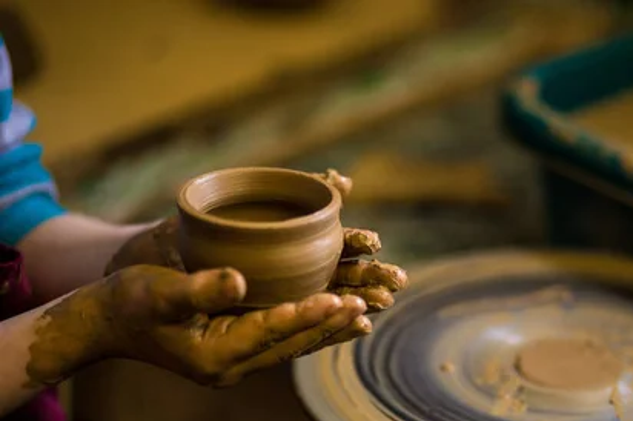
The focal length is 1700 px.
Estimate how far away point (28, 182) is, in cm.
91.7
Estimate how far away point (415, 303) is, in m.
1.003
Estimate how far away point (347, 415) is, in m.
0.876
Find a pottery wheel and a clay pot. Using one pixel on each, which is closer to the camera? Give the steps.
Pottery wheel: at (570, 386), depth ~ 92.5 cm
Clay pot: at (265, 229), depth ~ 78.1 cm
Comparison: 78.1 < 92.5
Closer: clay pot
